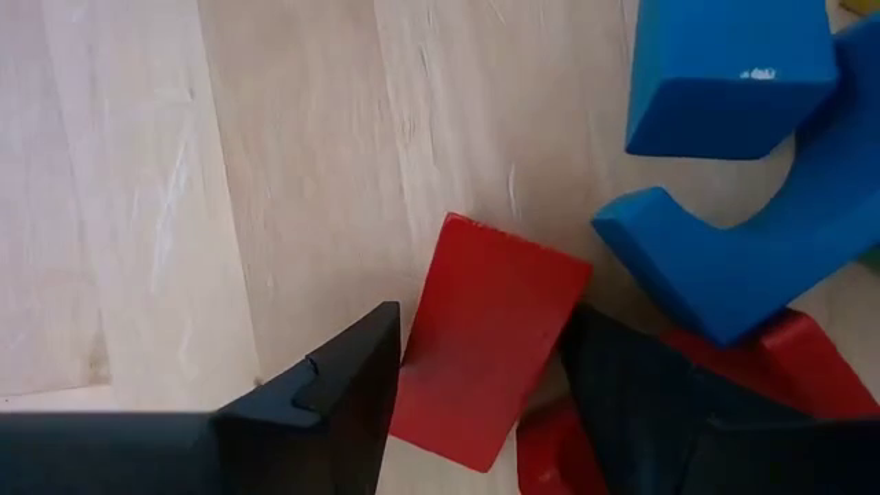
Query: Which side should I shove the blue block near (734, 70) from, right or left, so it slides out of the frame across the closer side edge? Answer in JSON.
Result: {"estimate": "left"}
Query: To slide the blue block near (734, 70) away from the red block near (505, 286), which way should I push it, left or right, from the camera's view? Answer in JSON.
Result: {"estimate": "right"}
